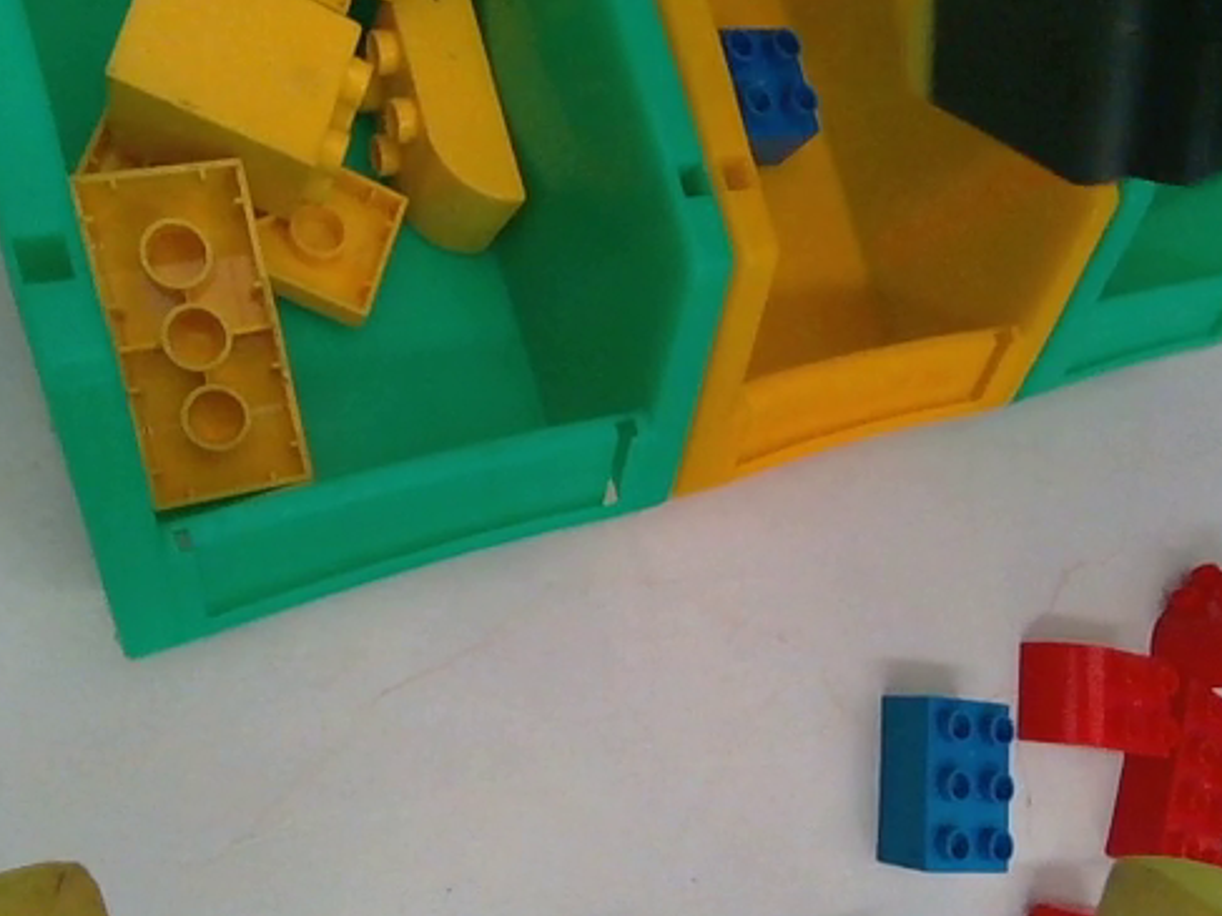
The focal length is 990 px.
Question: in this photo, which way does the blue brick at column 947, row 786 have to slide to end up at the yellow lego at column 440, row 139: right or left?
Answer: left

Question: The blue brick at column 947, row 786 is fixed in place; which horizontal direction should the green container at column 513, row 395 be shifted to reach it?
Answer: right

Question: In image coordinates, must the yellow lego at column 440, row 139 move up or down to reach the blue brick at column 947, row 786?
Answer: down

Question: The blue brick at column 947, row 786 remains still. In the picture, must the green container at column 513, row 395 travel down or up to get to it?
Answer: down

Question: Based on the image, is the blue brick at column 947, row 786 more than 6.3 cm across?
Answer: nope

